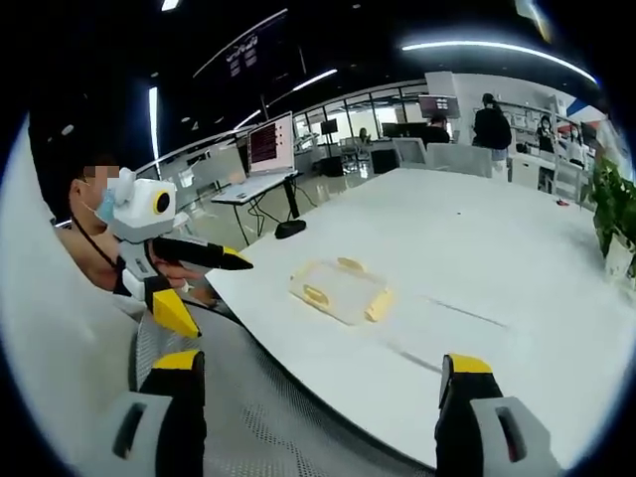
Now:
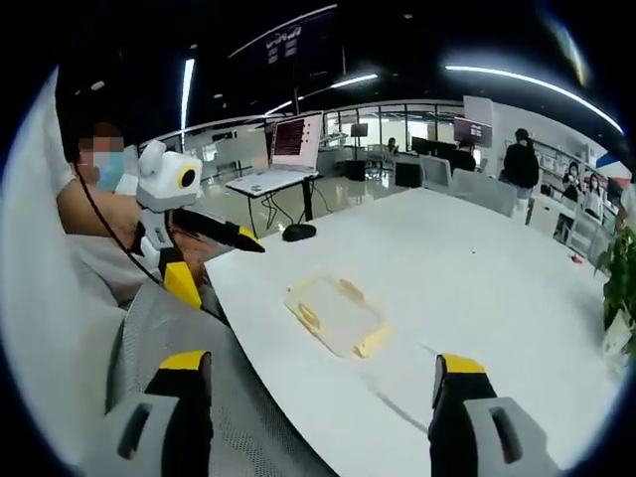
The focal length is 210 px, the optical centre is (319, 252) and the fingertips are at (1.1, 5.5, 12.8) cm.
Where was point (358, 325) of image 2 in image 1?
[363, 294]
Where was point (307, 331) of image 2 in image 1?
[316, 309]
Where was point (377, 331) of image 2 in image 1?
[381, 295]
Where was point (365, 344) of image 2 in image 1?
[373, 308]
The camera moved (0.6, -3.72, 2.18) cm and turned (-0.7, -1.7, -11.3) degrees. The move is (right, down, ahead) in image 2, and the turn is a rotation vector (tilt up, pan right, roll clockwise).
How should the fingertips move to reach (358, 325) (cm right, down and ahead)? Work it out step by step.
Match in image 1: (363, 294)
Lens distortion: too large to triangulate
Estimated depth ≈ 32.4 cm
Right of the camera ≈ 6.4 cm
Down from the camera ≈ 11.9 cm
From the fingertips = (right, down, depth) − fingertips = (6.4, 11.9, 32.4) − (1.1, 5.5, 12.8) = (5.3, 6.4, 19.6) cm
Would the fingertips close on that exact spot? no
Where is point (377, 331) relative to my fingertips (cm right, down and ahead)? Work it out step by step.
Match in image 1: (381, 295)
Lens distortion: too large to triangulate
Estimated depth ≈ 30.2 cm
Right of the camera ≈ 9.0 cm
Down from the camera ≈ 12.3 cm
From the fingertips = (right, down, depth) − fingertips = (9.0, 12.3, 30.2) − (1.1, 5.5, 12.8) = (7.9, 6.8, 17.4) cm
Would the fingertips close on that exact spot? no
